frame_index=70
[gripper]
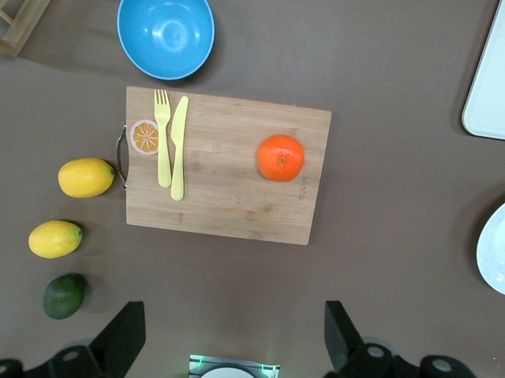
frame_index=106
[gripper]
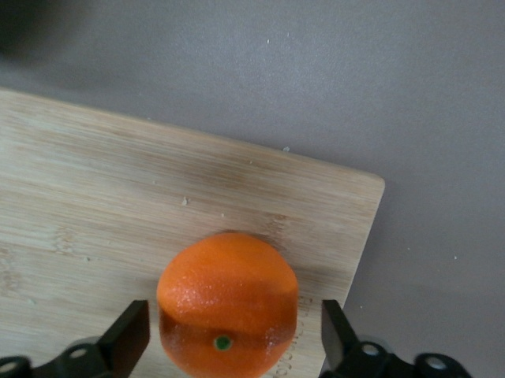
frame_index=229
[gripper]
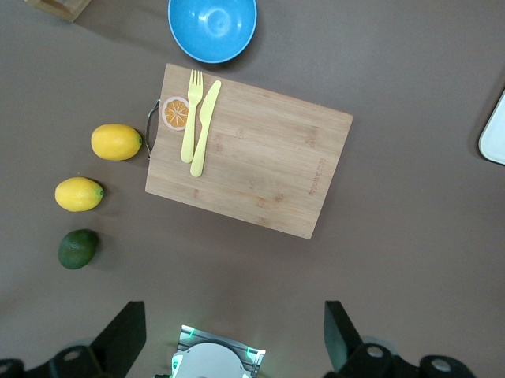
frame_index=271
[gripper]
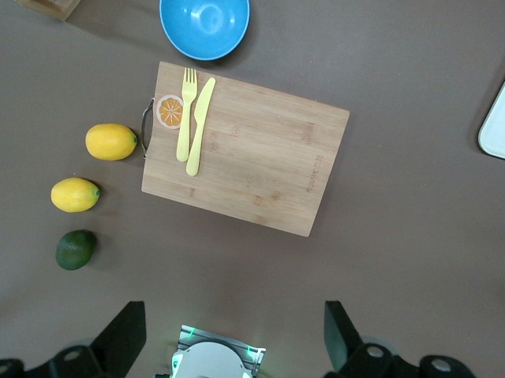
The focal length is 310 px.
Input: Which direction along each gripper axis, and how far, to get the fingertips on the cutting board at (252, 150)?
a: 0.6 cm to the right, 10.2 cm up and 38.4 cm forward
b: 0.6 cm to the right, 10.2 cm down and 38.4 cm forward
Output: a: 0.6 cm to the right, 10.2 cm up and 38.4 cm forward
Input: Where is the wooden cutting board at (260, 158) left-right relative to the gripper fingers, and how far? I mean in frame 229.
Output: 2.0 cm to the right
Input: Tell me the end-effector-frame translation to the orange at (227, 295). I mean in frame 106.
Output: 0.2 cm to the left, 1.9 cm up and 2.8 cm back
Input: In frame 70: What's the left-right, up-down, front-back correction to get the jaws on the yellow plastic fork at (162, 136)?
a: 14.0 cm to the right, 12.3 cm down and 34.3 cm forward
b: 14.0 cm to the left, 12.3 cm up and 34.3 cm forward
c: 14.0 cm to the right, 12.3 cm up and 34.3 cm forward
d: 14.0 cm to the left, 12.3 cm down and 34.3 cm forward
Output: b: 14.0 cm to the left, 12.3 cm up and 34.3 cm forward
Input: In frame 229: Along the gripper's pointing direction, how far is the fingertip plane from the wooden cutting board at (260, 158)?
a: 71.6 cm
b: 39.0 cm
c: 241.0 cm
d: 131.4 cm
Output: b: 39.0 cm
